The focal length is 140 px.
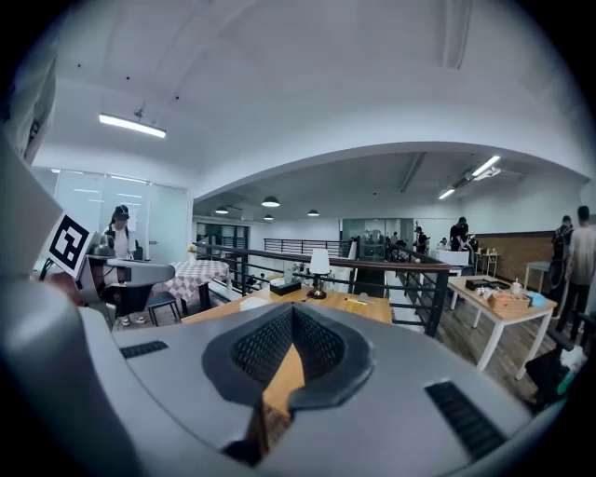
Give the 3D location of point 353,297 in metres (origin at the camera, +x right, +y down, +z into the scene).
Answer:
(0.465, 0.504, 1.037)

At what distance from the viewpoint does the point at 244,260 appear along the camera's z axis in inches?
87.08

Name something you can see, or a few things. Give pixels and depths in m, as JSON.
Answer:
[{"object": "lamp", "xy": [320, 265], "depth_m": 1.021}, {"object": "packet", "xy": [357, 300], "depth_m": 0.983}]

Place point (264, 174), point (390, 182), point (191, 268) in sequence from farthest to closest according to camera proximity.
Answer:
1. point (390, 182)
2. point (264, 174)
3. point (191, 268)

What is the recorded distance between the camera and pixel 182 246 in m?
2.948

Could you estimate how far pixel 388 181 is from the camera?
183.85 inches

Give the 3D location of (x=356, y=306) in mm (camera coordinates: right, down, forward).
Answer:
(428, 508, 890)

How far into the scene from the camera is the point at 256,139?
2038 mm

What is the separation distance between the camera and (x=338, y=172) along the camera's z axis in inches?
179.65

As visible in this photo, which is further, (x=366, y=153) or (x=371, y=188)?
(x=371, y=188)

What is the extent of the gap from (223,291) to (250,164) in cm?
240.5

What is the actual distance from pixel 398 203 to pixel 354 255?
2.835 meters

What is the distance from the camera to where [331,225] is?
6.645 m

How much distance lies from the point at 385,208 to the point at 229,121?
19.737 ft

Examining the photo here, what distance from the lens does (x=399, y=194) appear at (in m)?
4.870

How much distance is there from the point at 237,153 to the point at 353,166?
11.356ft

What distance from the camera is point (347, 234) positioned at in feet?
21.053

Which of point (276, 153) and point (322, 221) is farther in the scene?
point (322, 221)
